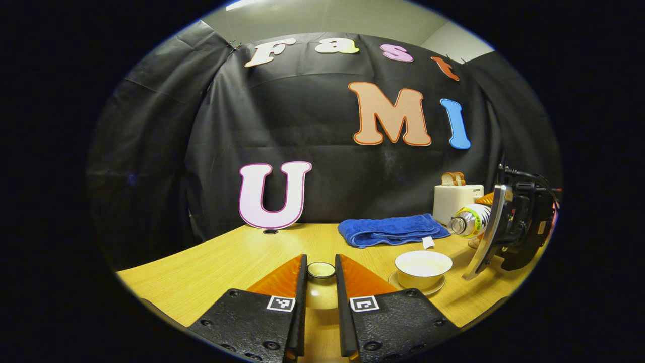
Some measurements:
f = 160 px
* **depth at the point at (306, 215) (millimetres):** 614
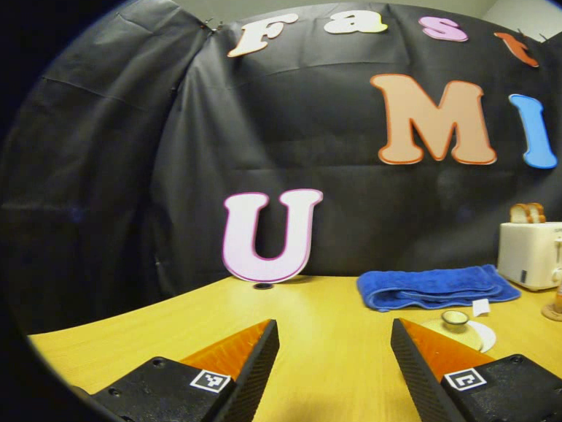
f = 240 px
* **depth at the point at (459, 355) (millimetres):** 63
